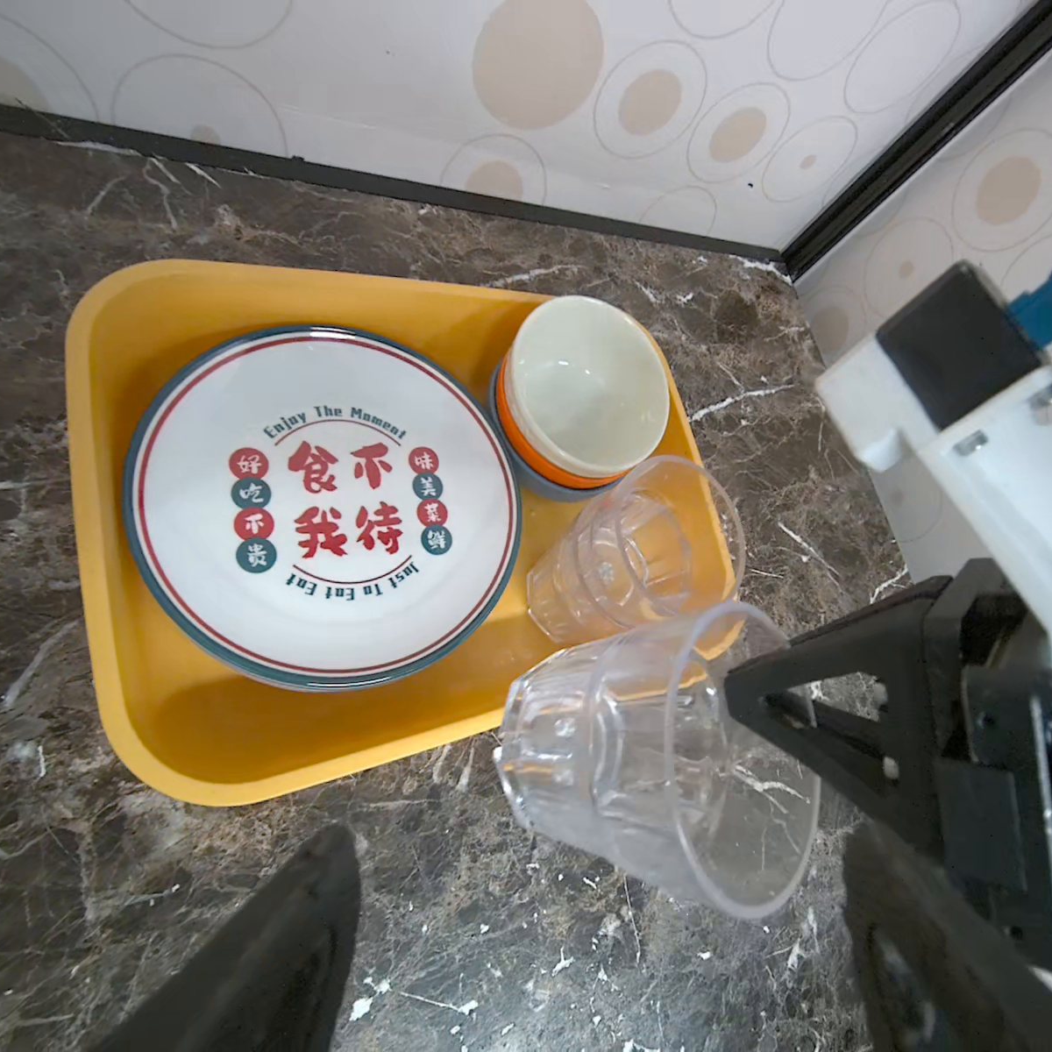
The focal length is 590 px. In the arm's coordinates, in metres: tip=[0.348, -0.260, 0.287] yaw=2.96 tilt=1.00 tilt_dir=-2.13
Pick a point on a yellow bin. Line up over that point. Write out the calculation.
Yellow bin: at (224, 739)
Going straight down, the gripper lands at: (333, 836)
Offset right in the image ≈ -0.060 m
Offset up in the image ≈ 0.042 m
Image right, in the arm's axes = (cos(yaw), sin(yaw)) = (cos(2.96), sin(2.96)) = (-0.984, 0.181)
Image up, in the arm's axes = (-sin(yaw), cos(yaw)) = (-0.181, -0.984)
Move = offset right × image right + offset up × image up = -0.060 × (-0.984, 0.181) + 0.042 × (-0.181, -0.984) = (0.051, -0.052) m
Goal = tip + move = (0.348, -0.260) + (0.051, -0.052) = (0.399, -0.312) m
Length of the move = √(0.051² + (-0.052)²) = 0.073 m
Lined up to begin with (within 0.02 m)? 0.073 ≥ 0.02, so no
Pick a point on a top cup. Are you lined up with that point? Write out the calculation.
Top cup: at (586, 396)
Going straight down, the gripper lands at: (333, 836)
Offset right in the image ≈ 0.119 m
Offset up in the image ≈ 0.271 m
Image right, in the arm's axes = (cos(yaw), sin(yaw)) = (cos(2.96), sin(2.96)) = (-0.984, 0.181)
Image up, in the arm's axes = (-sin(yaw), cos(yaw)) = (-0.181, -0.984)
Move = offset right × image right + offset up × image up = 0.119 × (-0.984, 0.181) + 0.271 × (-0.181, -0.984) = (-0.166, -0.245) m
Goal = tip + move = (0.348, -0.260) + (-0.166, -0.245) = (0.182, -0.505) m
Length of the move = √((-0.166)² + (-0.245)²) = 0.296 m
Lined up (within 0.02 m)? 0.296 ≥ 0.02, so no
